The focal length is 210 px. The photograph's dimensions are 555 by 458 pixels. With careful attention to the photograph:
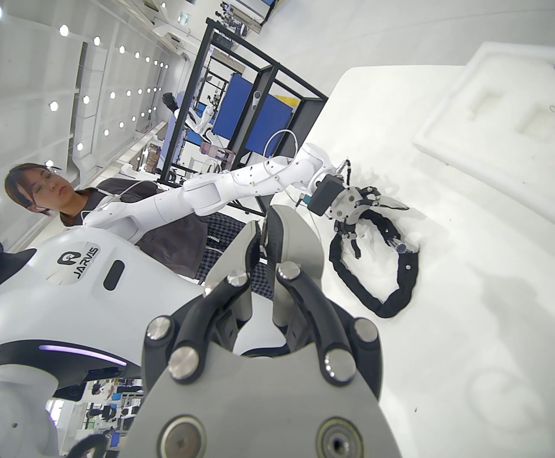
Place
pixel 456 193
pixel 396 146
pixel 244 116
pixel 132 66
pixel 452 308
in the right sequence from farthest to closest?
pixel 132 66
pixel 244 116
pixel 396 146
pixel 456 193
pixel 452 308

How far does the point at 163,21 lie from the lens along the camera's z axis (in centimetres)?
478.8

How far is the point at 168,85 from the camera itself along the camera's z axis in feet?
18.10

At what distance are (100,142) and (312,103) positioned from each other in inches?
246.18

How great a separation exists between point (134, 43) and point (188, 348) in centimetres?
733.8

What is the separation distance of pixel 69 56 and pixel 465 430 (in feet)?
20.03

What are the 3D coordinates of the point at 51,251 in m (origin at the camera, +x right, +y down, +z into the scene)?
(-0.384, 0.047, 0.353)

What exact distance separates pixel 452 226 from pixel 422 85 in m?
0.33

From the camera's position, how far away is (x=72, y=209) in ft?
2.60

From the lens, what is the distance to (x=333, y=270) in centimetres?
52.8

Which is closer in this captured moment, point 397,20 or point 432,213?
point 432,213

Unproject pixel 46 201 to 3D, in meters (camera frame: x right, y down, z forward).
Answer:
(-0.810, -0.088, 0.720)

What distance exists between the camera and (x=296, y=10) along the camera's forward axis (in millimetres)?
3390

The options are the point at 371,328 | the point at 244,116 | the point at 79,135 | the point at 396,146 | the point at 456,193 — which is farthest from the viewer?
the point at 79,135

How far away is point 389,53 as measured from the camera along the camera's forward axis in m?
1.32

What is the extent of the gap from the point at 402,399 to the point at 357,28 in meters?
2.56

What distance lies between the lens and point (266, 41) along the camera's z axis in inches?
163.27

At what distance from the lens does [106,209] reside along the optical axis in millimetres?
536

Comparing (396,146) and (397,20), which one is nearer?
(396,146)

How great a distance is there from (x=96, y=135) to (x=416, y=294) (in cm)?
684.2

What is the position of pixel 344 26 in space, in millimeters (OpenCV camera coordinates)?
(776, -2000, 1924)

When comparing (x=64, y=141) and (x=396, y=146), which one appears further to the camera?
(x=64, y=141)

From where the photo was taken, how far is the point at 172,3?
447.8cm
